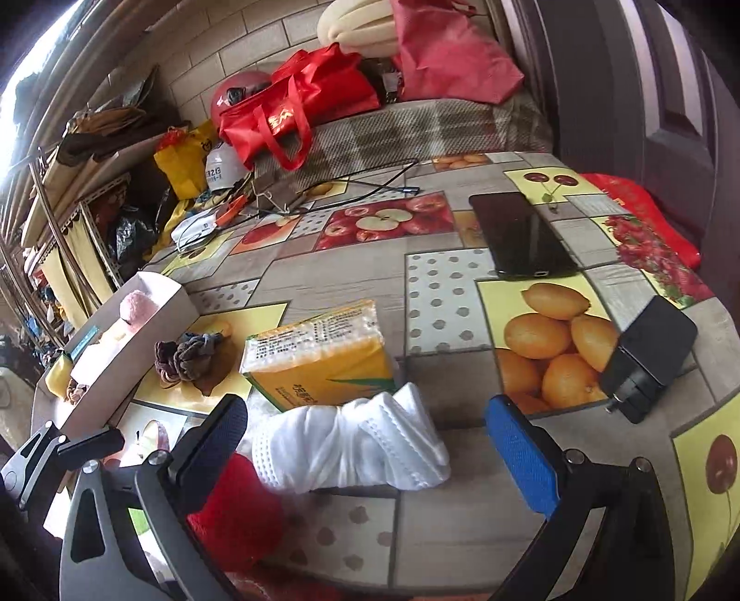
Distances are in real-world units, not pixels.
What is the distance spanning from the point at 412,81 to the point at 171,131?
0.772m

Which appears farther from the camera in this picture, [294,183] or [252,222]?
[294,183]

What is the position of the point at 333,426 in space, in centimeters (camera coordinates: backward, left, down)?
(-11.8, 1.5, 5.0)

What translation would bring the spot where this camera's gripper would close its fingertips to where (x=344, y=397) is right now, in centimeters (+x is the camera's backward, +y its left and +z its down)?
(-1.6, 1.3, 0.8)

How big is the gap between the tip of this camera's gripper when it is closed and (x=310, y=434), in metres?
0.034

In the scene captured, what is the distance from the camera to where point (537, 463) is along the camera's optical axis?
6.5cm

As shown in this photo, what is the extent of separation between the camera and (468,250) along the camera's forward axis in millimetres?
247

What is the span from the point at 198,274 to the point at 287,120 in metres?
0.416

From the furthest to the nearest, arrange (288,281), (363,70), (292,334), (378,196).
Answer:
1. (363,70)
2. (378,196)
3. (288,281)
4. (292,334)

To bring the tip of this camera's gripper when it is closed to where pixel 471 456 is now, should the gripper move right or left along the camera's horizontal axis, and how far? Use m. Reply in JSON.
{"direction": "right", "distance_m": 0.050}

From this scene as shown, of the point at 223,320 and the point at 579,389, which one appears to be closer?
the point at 579,389

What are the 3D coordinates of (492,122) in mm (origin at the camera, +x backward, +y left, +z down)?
(-452, -261, -397)

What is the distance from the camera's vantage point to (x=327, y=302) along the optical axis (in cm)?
23.9

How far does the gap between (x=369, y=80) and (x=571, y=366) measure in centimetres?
79.8

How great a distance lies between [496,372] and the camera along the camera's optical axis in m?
0.152

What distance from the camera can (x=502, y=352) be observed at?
161 millimetres

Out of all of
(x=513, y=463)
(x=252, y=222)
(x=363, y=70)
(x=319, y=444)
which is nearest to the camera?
(x=513, y=463)

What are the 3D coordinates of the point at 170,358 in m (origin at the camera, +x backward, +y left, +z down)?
(-0.193, 0.162, 0.037)

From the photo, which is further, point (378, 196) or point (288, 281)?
point (378, 196)

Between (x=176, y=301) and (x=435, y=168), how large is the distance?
17.02 inches

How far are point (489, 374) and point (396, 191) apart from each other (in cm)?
32.8

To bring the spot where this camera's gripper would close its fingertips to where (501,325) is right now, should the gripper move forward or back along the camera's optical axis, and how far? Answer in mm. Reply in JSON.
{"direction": "forward", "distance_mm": 47}

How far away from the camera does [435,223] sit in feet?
0.971

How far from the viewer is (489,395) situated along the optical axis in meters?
0.142

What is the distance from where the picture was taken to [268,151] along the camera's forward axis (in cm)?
60.5

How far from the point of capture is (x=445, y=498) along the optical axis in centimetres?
10.8

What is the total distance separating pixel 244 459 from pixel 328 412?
4.6 cm
